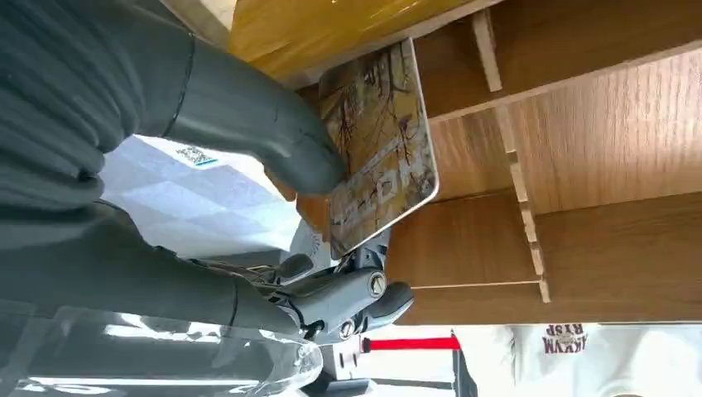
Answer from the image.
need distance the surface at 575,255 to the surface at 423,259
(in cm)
around 8.3 cm
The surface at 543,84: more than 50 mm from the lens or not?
yep
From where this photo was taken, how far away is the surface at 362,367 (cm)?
around 138.7 cm
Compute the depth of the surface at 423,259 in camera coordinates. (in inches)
around 8.2 in
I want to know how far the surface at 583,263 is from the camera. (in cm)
around 19.3 cm
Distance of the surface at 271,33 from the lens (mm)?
around 141 mm
